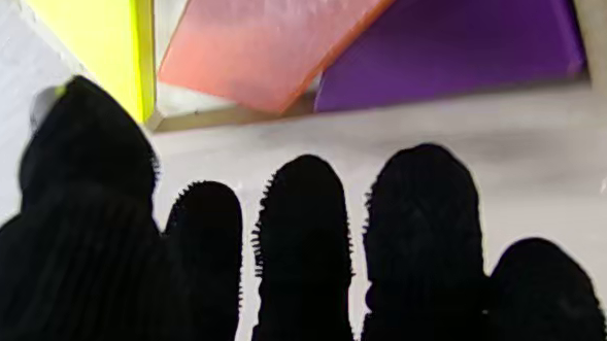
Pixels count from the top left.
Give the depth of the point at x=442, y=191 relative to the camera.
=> 11.0 cm
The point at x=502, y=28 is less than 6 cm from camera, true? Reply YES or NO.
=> NO
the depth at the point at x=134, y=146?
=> 8.9 cm
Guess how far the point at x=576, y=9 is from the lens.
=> 10.4 cm
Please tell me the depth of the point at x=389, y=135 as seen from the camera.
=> 15.8 cm
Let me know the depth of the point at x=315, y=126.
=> 16.8 cm
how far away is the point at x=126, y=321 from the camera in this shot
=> 6.1 cm
